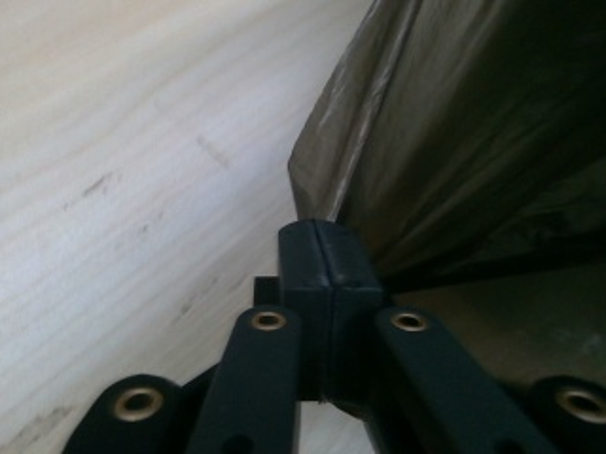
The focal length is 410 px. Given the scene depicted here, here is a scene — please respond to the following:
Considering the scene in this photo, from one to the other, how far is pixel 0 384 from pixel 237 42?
0.168m

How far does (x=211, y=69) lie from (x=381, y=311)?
0.150 meters

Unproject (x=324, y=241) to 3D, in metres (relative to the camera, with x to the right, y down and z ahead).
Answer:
(0.005, 0.004, 0.107)

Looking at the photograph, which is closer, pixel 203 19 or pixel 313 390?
pixel 313 390

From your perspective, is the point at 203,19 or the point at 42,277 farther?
the point at 203,19

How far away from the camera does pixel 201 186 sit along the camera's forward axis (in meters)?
0.161

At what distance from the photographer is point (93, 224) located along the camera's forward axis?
14.6 centimetres

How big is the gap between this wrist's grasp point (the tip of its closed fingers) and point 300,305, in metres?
0.034

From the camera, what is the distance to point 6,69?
0.542 feet

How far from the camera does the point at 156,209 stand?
15.3cm

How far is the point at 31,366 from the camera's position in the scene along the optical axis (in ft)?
0.406

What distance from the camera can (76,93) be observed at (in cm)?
16.7

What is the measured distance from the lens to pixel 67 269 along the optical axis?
0.452 feet

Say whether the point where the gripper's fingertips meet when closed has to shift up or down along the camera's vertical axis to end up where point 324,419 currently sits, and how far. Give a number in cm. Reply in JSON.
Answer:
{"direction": "down", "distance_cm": 5.3}

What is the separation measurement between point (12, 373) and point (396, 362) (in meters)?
0.122

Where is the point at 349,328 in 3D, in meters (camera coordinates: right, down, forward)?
(0.009, 0.020, 0.082)

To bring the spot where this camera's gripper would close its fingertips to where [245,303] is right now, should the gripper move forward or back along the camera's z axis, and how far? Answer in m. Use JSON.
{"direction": "forward", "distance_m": 0.032}

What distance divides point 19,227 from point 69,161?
0.102ft

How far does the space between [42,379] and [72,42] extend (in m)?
0.143

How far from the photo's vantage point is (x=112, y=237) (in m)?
0.145

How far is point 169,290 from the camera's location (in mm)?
142

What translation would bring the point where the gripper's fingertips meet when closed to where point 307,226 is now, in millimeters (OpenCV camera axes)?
(-1, -8, 10)

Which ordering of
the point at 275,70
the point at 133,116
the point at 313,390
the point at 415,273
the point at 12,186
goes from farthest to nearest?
1. the point at 275,70
2. the point at 133,116
3. the point at 12,186
4. the point at 415,273
5. the point at 313,390

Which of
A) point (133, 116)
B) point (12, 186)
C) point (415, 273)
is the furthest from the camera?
point (133, 116)

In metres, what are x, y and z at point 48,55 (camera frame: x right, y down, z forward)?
(-0.112, -0.075, 0.172)

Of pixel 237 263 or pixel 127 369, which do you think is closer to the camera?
pixel 127 369
